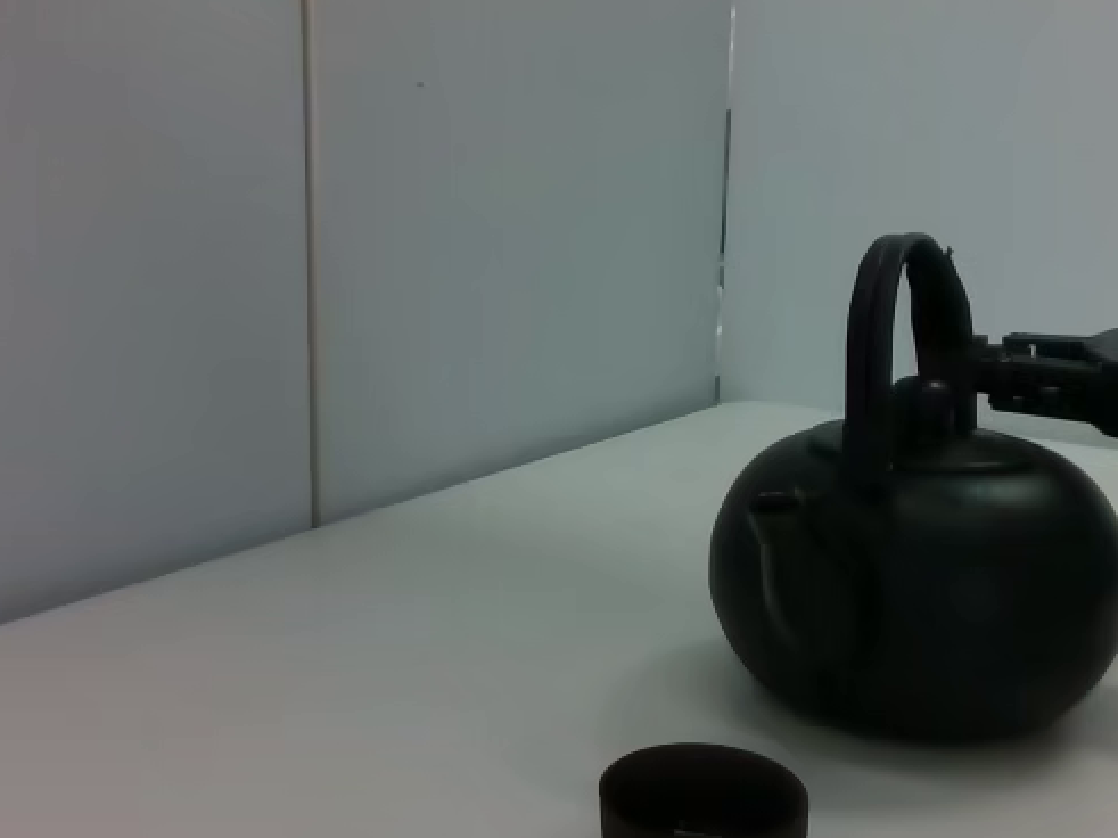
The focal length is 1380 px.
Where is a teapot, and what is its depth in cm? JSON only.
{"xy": [918, 581], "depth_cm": 40.1}
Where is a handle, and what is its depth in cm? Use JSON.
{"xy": [884, 308], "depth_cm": 42.1}
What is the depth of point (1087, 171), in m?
0.834
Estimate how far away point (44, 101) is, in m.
0.516
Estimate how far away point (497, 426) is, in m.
0.773
